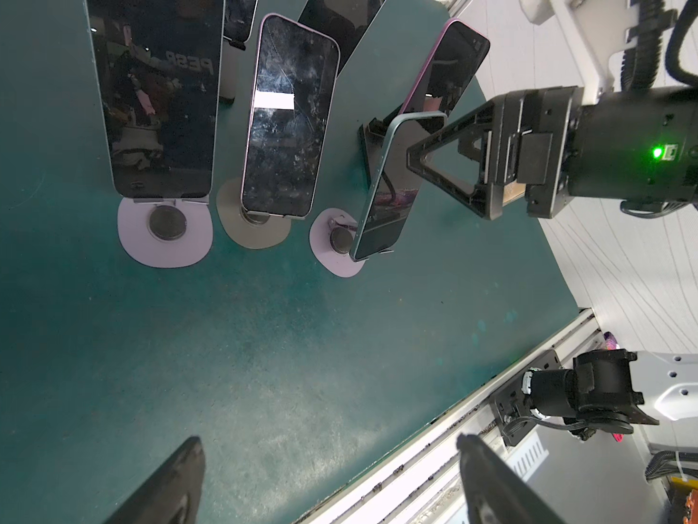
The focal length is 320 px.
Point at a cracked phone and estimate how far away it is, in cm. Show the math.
Pixel: (296, 54)
Opposite edges: (250, 112), (327, 121)
Size in pixels = √((327 - 250)² + (121 - 112)²) = 78 px
Physical size ≈ 6.9 cm
Distance = focal length · physical size / size in pixels = 320 · 6.9 / 78 = 28.3 cm
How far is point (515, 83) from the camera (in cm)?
71.7
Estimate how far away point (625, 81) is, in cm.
18.4
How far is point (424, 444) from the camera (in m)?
0.396
